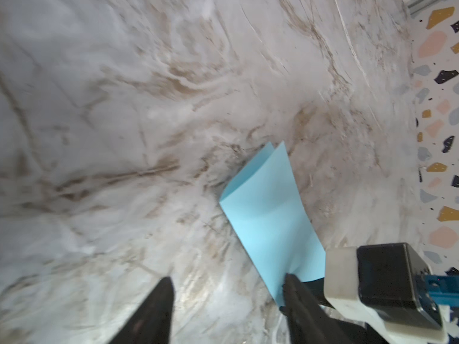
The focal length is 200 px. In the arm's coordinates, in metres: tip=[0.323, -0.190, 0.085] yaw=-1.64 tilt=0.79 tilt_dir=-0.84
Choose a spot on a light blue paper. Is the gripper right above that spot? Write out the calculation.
Light blue paper: at (261, 205)
Going straight down, the gripper lands at: (168, 250)
Offset right in the image: about 0.093 m
Offset up in the image: about 0.029 m
Image right, in the arm's axes = (cos(yaw), sin(yaw)) = (cos(-1.64), sin(-1.64)) = (-0.069, -0.998)
Image up, in the arm's axes = (-sin(yaw), cos(yaw)) = (0.998, -0.069)
Move = offset right * image right + offset up * image up = 0.093 * (-0.069, -0.998) + 0.029 * (0.998, -0.069) = (0.023, -0.095) m
Target = tip + move = (0.323, -0.190) + (0.023, -0.095) = (0.346, -0.285) m
Length of the move = sqrt(0.023^2 + (-0.095)^2) = 0.098 m
Lined up (within 0.02 m)? 0.098 >= 0.02, so no
